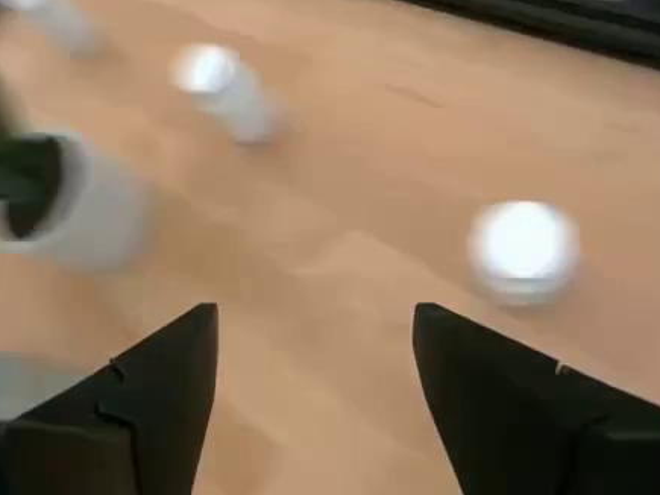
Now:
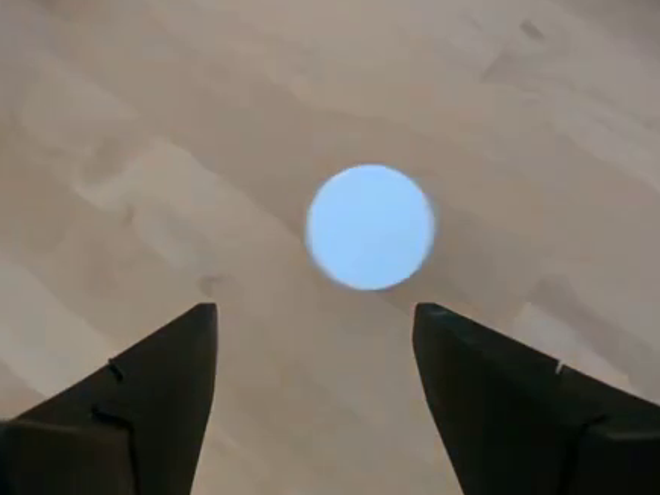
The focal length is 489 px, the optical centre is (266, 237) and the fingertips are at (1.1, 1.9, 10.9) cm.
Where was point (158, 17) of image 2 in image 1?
[350, 155]
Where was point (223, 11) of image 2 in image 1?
[394, 145]
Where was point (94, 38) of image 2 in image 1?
[306, 173]
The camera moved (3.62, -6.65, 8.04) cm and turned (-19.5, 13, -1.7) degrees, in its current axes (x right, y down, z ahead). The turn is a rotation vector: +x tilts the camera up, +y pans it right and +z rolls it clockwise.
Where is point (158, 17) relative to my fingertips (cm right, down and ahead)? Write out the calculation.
Match in image 1: (350, 155)
Lens distortion: small
Without the rotation = (350, 155) rotated by (19.5, -13, 1.7) degrees = (246, -31)
Disparity in x = 246 - 158 = 88 px
Pixels from centre = 246 - 266 = -20 px
Depth = (focal length * move right - pixels from centre * move ahead) / disparity = (489 * 3.62 - (-20) * 8.04) / 88 = (1770.18 - (-160.8)) / 88 = 1930.98 / 88 = 21.9 cm
Right of the camera = (x - centre x) * depth / focal length = (158 - 266) * 21.9 / 489 = -4.8 cm
Down from the camera = (y - centre y) * depth / focal length = (17 - 237) * 21.9 / 489 = -9.9 cm
Offset = (right, down, depth) - fingertips = (-4.8, -9.9, 21.9) - (1.1, 1.9, 10.9) = (-5.9, -11.8, 11.0) cm
Between the fingers? no
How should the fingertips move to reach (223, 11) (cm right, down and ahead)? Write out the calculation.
Match in image 1: (394, 145)
Lens distortion: small
Without the rotation = (394, 145) rotated by (19.5, -13, 1.7) degrees = (294, -38)
Disparity in x = 294 - 223 = 71 px
Pixels from centre = 294 - 266 = 28 px
Depth = (focal length * move right - pixels from centre * move ahead) / disparity = (489 * 3.62 - 28 * 8.04) / 71 = (1770.18 - 225.12) / 71 = 1545.06 / 71 = 21.8 cm
Right of the camera = (x - centre x) * depth / focal length = (223 - 266) * 21.8 / 489 = -1.9 cm
Down from the camera = (y - centre y) * depth / focal length = (11 - 237) * 21.8 / 489 = -10.1 cm
Offset = (right, down, depth) - fingertips = (-1.9, -10.1, 21.8) - (1.1, 1.9, 10.9) = (-3.0, -12.0, 10.9) cm
Between the fingers? no
